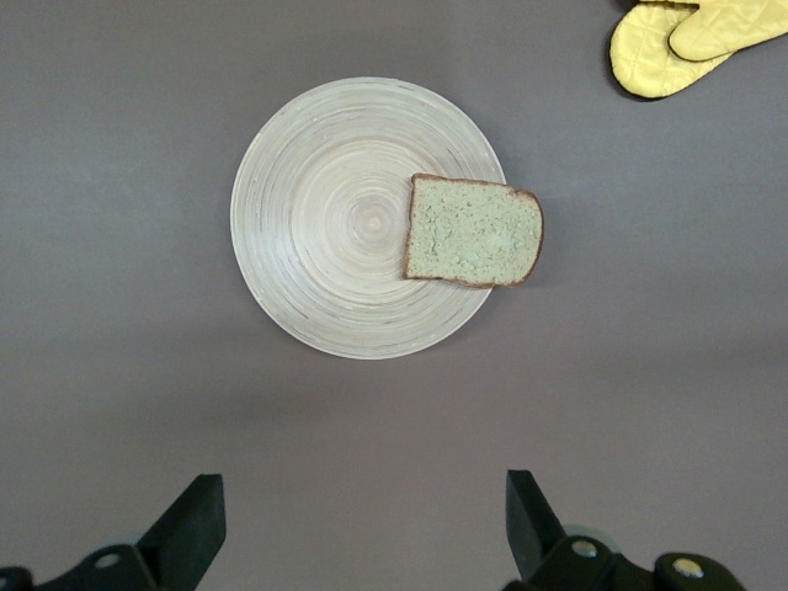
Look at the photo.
(1) In the camera frame, which vertical direction should the end effector take to avoid the bread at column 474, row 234: down or up?
A: down
B: up
Solution: A: down
(2) Which way along the image's horizontal axis does the plate at column 321, row 190 need to go to meet the bread? Pick left or right.
A: right
B: left
Solution: A: right
